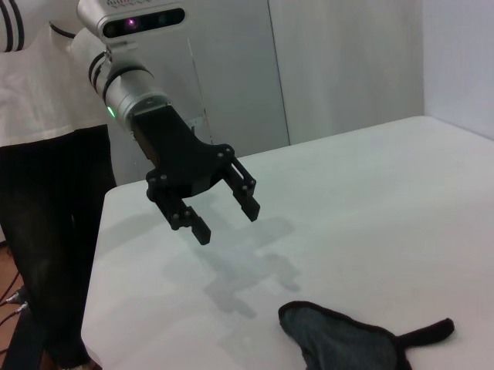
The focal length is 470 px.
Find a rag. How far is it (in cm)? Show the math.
Location: (347, 342)
Edge pixels: (288, 335), (450, 335)
Size in the image = 450 − 288 = 162 px
True size ≈ 12.9 cm
Depth = focal length × true size ÷ size in the image = 470 × 12.9 ÷ 162 = 37.4 cm
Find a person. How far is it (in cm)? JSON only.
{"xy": [46, 154], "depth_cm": 113.1}
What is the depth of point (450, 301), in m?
0.410
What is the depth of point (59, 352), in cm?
135.1
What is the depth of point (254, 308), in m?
0.437
